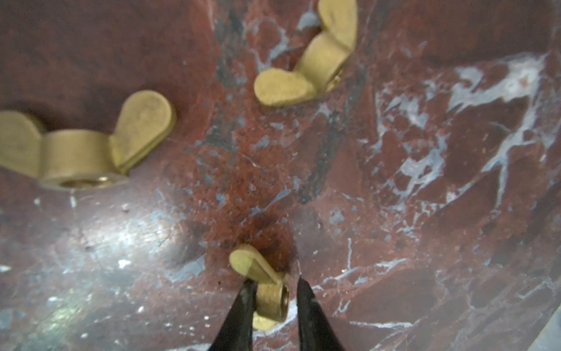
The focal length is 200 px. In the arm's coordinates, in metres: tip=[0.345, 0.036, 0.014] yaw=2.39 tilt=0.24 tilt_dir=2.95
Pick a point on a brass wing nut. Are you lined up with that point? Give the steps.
Brass wing nut: at (272, 300)
Going straight down, the gripper lands at: (270, 290)
Gap right in the picture: about -0.002 m
Gap up in the picture: about 0.006 m (as if seen from straight overhead; perspective puts the point's pixel below the landing spot)
Picture right, in the arm's axes = (cos(yaw), sin(yaw)) = (cos(2.39), sin(2.39)) = (-0.731, 0.683)
Picture up, in the arm's axes = (-sin(yaw), cos(yaw)) = (-0.683, -0.731)
Move = gap right * picture right + gap up * picture up = -0.002 * (-0.731, 0.683) + 0.006 * (-0.683, -0.731) = (-0.003, -0.006) m
Target = tip + move = (0.345, 0.036) + (-0.003, -0.006) = (0.342, 0.030) m
Distance to move = sqrt((-0.003)^2 + (-0.006)^2) = 0.007 m
Lined up (within 0.02 m)? 0.007 < 0.02, so yes
